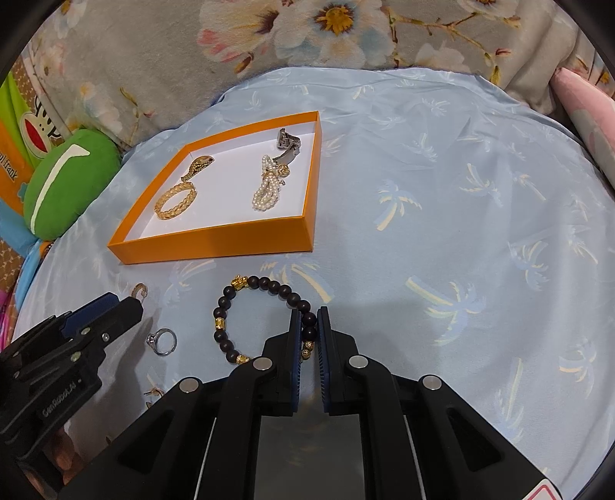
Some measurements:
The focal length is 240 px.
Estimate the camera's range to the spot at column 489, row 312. Roughly 4.2 in from the viewpoint.
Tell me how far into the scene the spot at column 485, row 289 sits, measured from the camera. Close to 4.5 in.
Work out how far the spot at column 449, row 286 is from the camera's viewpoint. Close to 4.8 in.
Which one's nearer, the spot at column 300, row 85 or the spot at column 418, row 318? The spot at column 418, row 318, by the look of it.
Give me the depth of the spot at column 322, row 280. 5.7 in or so.
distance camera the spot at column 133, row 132 Roughly 16.8 in.
